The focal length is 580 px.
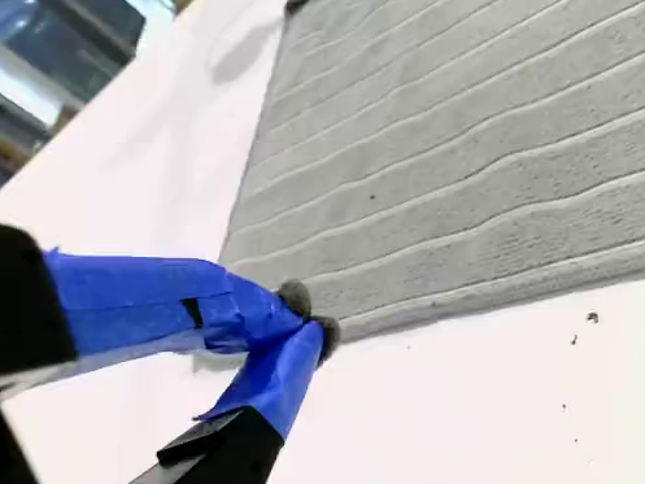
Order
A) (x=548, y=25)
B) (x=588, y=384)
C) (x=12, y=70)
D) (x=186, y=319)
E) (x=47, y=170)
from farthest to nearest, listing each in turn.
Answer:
(x=12, y=70)
(x=47, y=170)
(x=548, y=25)
(x=588, y=384)
(x=186, y=319)

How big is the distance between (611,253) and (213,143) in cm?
31.2

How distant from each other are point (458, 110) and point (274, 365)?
176mm

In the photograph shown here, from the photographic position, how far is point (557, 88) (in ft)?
0.733

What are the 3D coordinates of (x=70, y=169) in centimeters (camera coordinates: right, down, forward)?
(-27.3, -7.8, 66.3)

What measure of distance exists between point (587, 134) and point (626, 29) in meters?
0.046

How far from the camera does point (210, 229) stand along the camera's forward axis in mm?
368

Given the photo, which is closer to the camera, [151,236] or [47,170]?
[151,236]

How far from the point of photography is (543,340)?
0.180 metres

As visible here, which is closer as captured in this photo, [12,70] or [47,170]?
[47,170]

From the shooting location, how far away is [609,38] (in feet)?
0.713

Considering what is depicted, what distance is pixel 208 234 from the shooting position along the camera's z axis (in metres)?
0.367

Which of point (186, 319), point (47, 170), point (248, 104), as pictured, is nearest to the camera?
point (186, 319)

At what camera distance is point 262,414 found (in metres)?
0.105

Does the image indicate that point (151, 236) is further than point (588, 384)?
Yes

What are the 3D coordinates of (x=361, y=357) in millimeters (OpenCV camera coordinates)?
(15, 45, 228)

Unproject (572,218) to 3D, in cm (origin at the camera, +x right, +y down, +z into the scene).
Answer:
(8.3, -0.8, 19.1)

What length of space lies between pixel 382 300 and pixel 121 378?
0.178 m

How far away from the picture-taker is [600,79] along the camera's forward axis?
211 millimetres

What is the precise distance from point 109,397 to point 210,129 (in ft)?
0.679

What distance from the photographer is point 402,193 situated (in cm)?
25.6

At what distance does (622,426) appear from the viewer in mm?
154

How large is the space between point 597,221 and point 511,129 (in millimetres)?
60
